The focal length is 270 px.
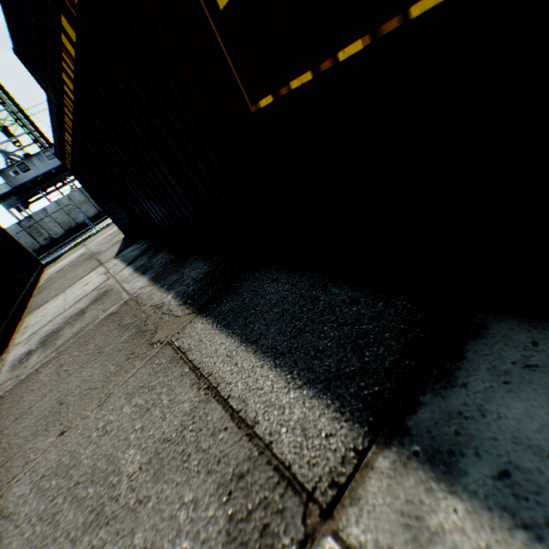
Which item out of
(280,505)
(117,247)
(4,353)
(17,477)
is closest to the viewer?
(280,505)

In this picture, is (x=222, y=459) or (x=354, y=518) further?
(x=222, y=459)

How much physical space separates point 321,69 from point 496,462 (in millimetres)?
1652

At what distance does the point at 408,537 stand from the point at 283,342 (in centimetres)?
109

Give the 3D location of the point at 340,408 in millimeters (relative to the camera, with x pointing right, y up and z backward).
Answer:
(316, -638, -1305)

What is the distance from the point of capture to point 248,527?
110cm

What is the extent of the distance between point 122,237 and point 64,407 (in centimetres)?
850

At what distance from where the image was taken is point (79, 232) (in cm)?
2811

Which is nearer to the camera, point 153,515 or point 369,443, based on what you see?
point 369,443

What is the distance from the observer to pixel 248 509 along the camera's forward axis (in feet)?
3.78

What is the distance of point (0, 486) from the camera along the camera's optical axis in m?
2.04

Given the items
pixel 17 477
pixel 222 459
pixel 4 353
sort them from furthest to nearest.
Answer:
pixel 4 353
pixel 17 477
pixel 222 459

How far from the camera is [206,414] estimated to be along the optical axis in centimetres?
166

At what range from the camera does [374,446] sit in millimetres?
1119

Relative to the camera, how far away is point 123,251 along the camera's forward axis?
7.40 m

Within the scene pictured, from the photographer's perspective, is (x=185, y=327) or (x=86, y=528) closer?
(x=86, y=528)

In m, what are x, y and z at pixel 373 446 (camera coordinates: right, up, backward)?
(0.40, -0.70, -1.12)

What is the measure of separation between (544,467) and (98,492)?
2100 mm

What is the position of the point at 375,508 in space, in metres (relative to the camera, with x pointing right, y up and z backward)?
(0.36, -0.83, -0.97)

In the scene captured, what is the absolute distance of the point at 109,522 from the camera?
1.40 metres

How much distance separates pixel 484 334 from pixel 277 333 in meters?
1.17

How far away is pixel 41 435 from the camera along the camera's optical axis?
231cm

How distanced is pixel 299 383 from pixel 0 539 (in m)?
2.04
